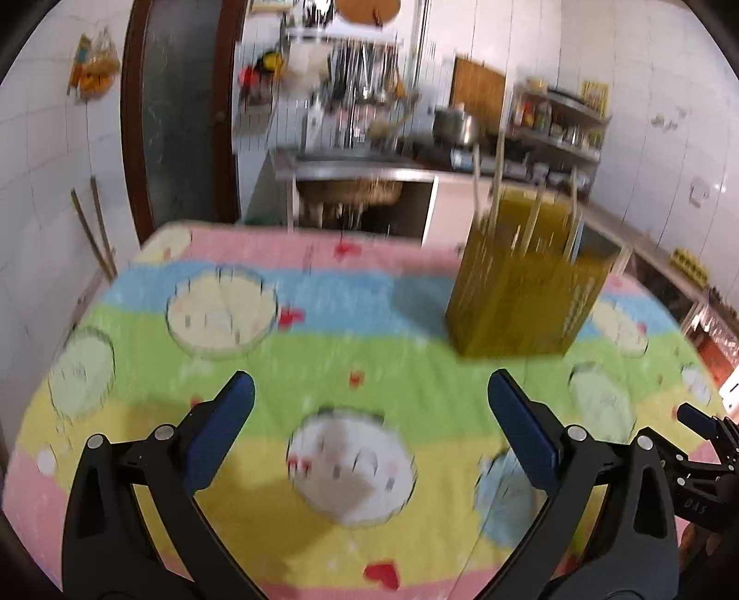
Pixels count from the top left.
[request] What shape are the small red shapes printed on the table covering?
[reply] Hearts
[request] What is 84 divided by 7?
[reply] 12
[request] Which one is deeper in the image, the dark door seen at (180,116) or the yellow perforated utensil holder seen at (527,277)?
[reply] dark door
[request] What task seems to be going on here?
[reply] Handling sticks and their holder
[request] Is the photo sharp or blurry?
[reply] The photo is rather blurry, especially on the table and in the background.
